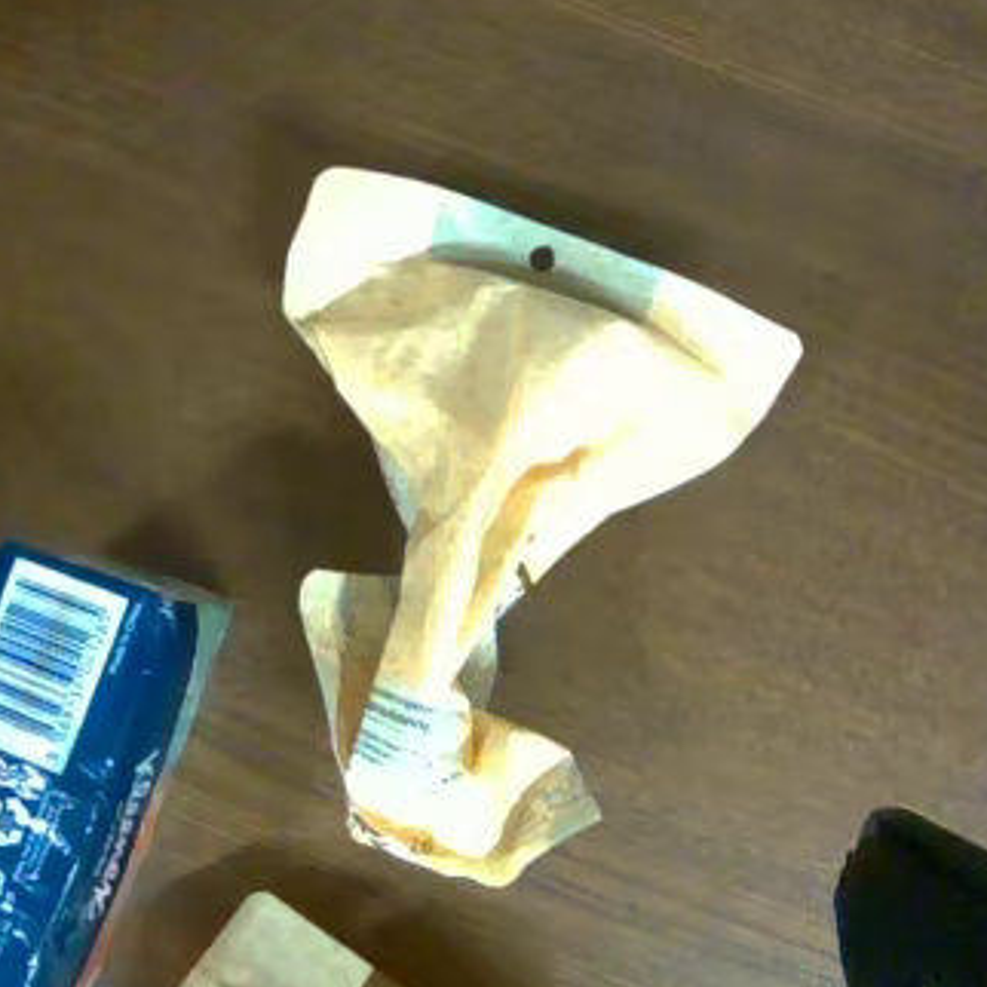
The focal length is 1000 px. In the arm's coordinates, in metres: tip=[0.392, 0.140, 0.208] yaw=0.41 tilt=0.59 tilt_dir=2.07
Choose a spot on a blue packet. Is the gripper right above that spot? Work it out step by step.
Blue packet: at (22, 789)
Going straight down, the gripper lands at: (390, 741)
Gap right in the image ≈ -0.089 m
Gap up in the image ≈ -0.012 m
Image right, in the arm's axes = (cos(yaw), sin(yaw)) = (cos(0.41), sin(0.41)) = (0.917, 0.399)
Image up, in the arm's axes = (-sin(yaw), cos(yaw)) = (-0.399, 0.917)
Move = gap right × image right + gap up × image up = -0.089 × (0.917, 0.399) + (-0.012) × (-0.399, 0.917) = (-0.077, -0.047) m
New position = tip + move = (0.392, 0.140) + (-0.077, -0.047) = (0.315, 0.093) m
Length of the move = √((-0.077)² + (-0.047)²) = 0.090 m
Lined up (within 0.02 m)? 0.090 ≥ 0.02, so no
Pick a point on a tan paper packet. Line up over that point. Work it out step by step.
Tan paper packet: at (553, 378)
Going straight down, the gripper lands at: (390, 741)
Gap right in the image ≈ 0.043 m
Gap up in the image ≈ 0.096 m
Image right, in the arm's axes = (cos(yaw), sin(yaw)) = (cos(0.41), sin(0.41)) = (0.917, 0.399)
Image up, in the arm's axes = (-sin(yaw), cos(yaw)) = (-0.399, 0.917)
Move = gap right × image right + gap up × image up = 0.043 × (0.917, 0.399) + 0.096 × (-0.399, 0.917) = (0.001, 0.105) m
New position = tip + move = (0.392, 0.140) + (0.001, 0.105) = (0.393, 0.245) m
Length of the move = √(0.001² + 0.105²) = 0.105 m
Lined up to begin with (within 0.02 m)? 0.105 ≥ 0.02, so no
